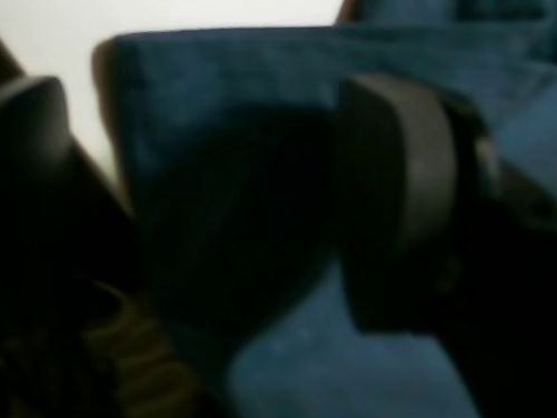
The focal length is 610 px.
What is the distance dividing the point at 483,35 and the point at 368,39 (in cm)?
3.1

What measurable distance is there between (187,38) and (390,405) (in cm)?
10.8

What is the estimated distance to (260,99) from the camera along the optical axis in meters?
0.123

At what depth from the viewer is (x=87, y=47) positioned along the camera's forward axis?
11.4 cm

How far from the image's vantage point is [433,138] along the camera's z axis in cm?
8.3

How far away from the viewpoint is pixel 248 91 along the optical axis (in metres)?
0.124

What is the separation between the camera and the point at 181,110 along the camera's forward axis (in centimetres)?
12.1

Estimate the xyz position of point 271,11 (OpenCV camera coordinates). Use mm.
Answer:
(-2, -44, 132)

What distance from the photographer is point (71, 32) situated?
112mm

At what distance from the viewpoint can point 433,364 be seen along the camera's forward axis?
0.556 ft

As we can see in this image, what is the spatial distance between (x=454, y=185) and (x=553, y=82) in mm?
118

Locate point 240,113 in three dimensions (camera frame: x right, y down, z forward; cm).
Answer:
(-0.8, -1.9, 12.2)

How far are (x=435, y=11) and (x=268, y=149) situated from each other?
60 mm

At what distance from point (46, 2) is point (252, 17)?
4.5cm

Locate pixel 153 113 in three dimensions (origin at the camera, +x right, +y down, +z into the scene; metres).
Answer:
(-0.025, -0.019, 0.120)

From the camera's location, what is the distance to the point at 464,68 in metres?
0.147

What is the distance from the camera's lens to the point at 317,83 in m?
0.126
